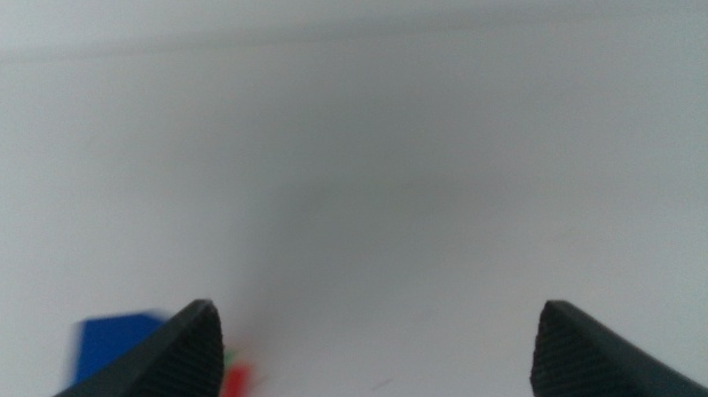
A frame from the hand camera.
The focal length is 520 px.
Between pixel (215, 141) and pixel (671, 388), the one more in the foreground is pixel (671, 388).
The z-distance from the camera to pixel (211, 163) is 20.6 inches.
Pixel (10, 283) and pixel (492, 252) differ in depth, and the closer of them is pixel (492, 252).
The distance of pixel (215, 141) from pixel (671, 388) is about 19.7 inches.
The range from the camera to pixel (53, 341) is 18.9 inches.
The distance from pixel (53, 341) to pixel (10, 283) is 3.5 inches.
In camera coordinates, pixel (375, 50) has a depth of 21.1 inches.
